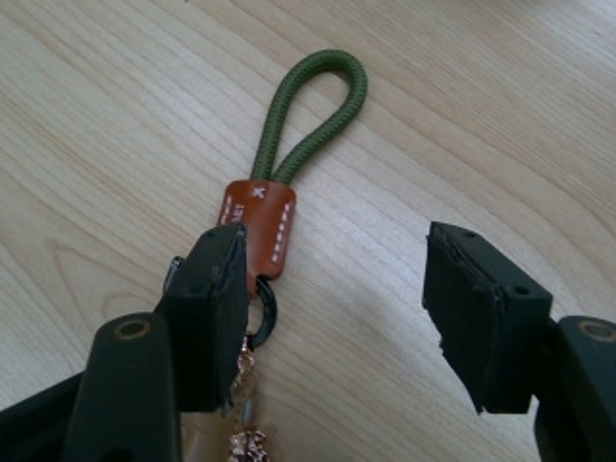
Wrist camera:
Operator: Taking 10 centimetres as the threshold, is point 77,357 beyond it from the camera?
Robot: yep
Operator: Taking 20 centimetres as the threshold, is point 301,181 beyond it from the camera?
Robot: nope
Operator: Taking 37 centimetres as the threshold, is point 93,199 beyond it from the camera?
Robot: nope
